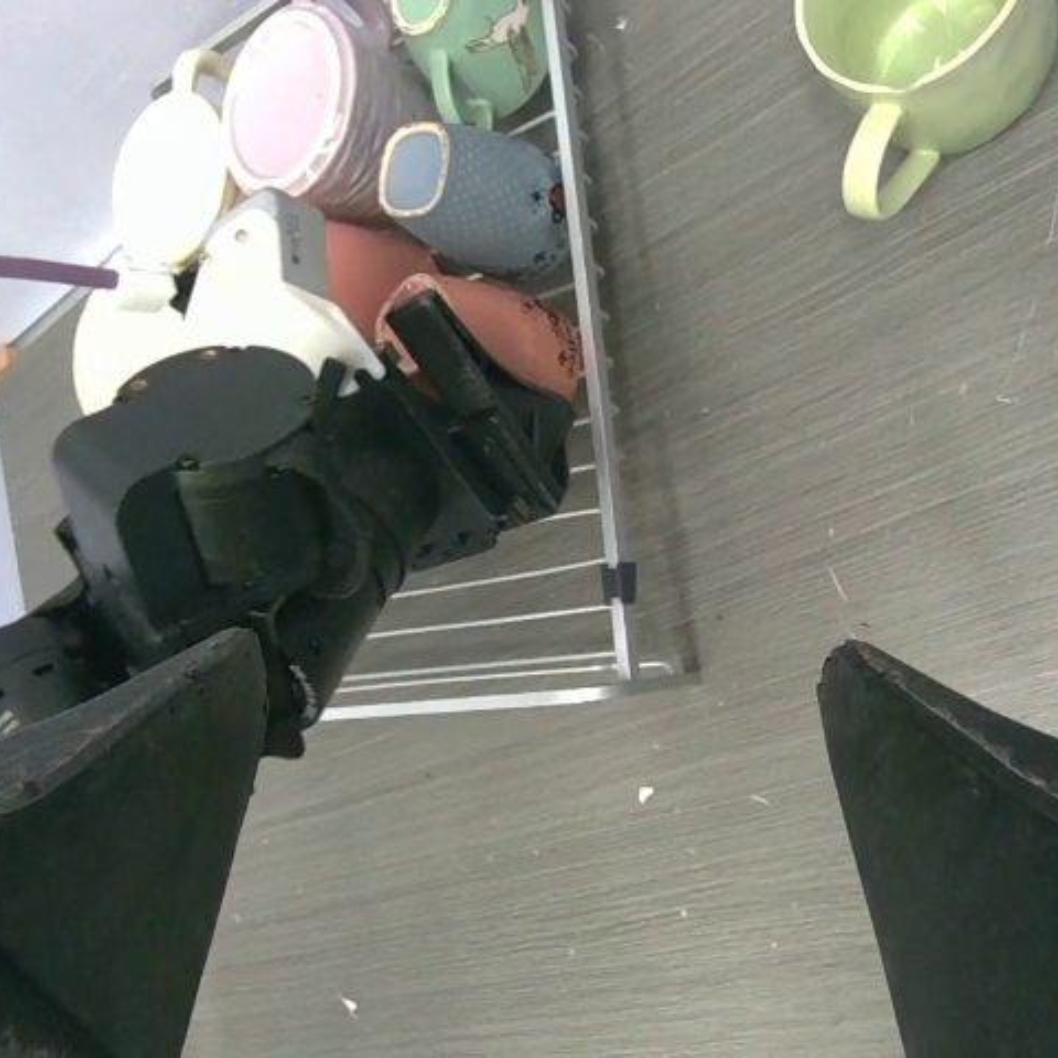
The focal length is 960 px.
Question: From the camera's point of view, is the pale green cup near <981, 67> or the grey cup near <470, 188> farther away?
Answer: the grey cup

